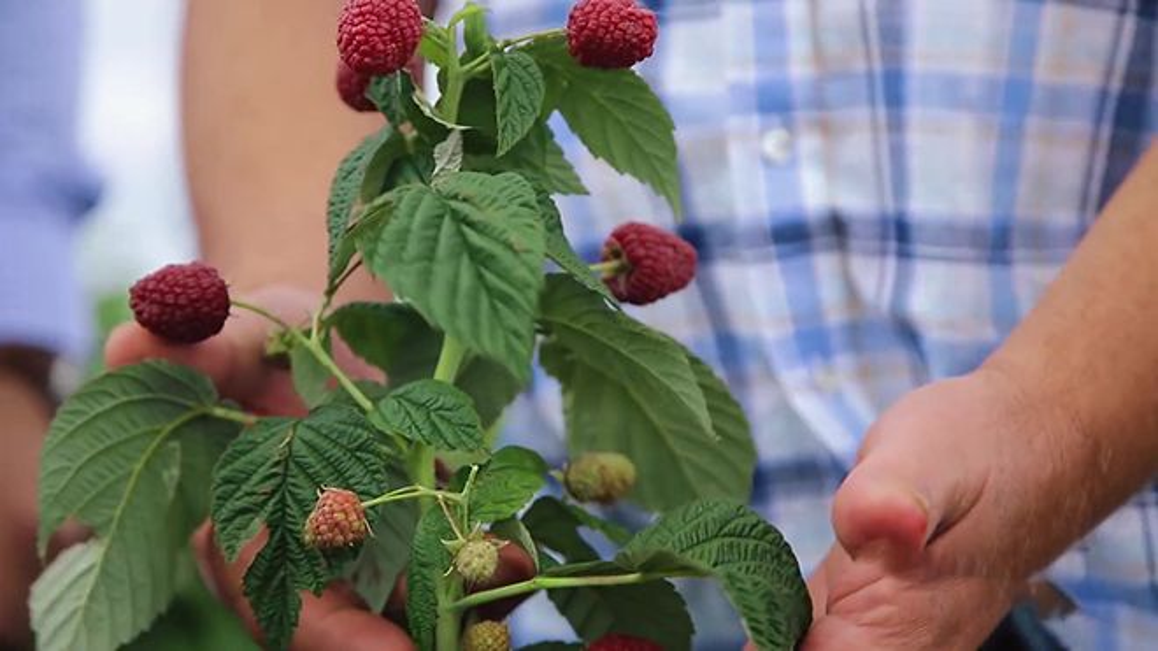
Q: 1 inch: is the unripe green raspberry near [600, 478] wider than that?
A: no
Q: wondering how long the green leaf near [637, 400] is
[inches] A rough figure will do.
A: roughly 3 inches
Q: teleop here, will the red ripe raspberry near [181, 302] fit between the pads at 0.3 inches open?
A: no
